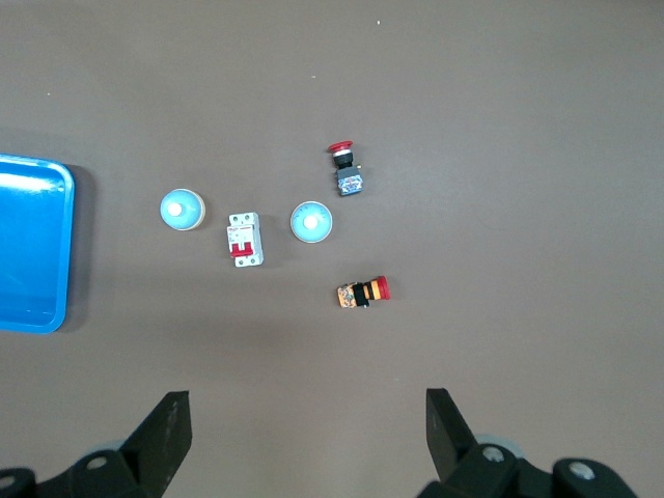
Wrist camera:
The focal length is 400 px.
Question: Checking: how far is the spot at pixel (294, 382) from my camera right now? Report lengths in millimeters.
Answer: Approximately 649 millimeters

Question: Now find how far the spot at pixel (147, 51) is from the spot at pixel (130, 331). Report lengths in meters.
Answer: Approximately 0.437 meters

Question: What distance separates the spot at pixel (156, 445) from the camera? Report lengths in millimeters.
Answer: Approximately 120 millimeters

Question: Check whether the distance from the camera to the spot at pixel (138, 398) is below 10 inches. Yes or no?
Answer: No

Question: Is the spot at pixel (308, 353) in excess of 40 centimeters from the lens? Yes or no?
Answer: Yes

